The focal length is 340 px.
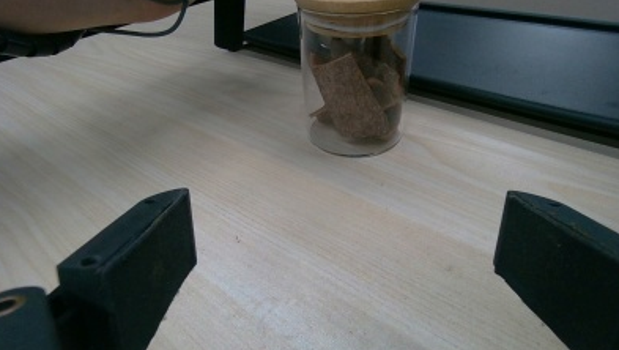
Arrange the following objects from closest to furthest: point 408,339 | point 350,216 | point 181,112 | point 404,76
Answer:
point 408,339
point 350,216
point 404,76
point 181,112

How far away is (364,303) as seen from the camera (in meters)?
0.135

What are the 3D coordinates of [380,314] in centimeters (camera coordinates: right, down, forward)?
(2.8, 5.4, 13.2)

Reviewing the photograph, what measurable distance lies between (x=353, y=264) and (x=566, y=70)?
24.7cm

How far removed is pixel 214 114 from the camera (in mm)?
263

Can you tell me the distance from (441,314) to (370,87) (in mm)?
117

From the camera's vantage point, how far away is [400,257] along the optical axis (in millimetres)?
151

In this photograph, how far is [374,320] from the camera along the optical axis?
130 mm

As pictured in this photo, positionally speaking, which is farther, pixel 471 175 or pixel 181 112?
pixel 181 112

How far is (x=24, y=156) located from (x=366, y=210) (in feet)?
0.765

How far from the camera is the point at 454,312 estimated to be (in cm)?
13.0

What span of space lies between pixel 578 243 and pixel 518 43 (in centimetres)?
31.1

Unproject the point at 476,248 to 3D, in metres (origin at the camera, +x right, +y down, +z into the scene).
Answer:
(0.075, 0.033, 0.153)

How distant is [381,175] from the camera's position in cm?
19.6

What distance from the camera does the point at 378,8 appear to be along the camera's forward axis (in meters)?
0.157

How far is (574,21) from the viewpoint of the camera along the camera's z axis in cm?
33.3

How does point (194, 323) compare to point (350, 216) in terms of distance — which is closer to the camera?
point (194, 323)
